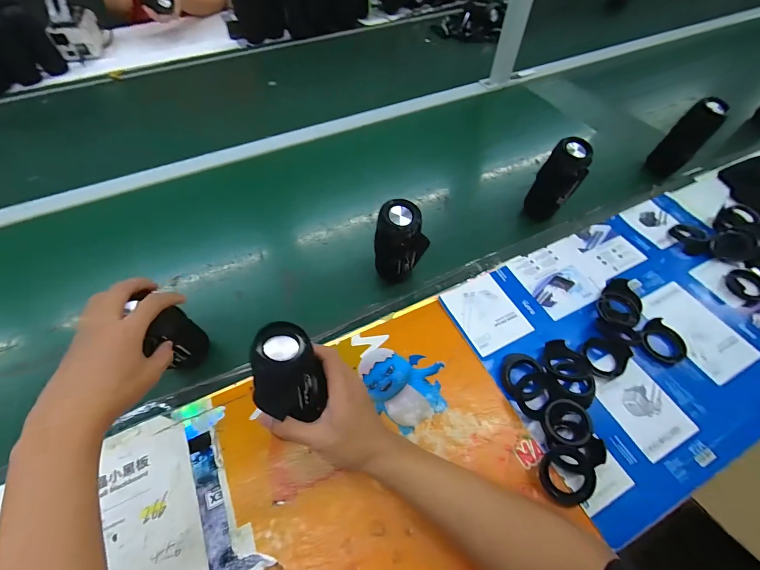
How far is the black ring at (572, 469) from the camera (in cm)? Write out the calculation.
Edges: (566, 446), (566, 507)
True span ≈ 7.3 cm
Span in the image = 507 - 446 = 61 px
Focal length ≈ 340 px
Distance from the camera = focal length · true span / span in the image = 340 · 7.3 / 61 = 40.7 cm
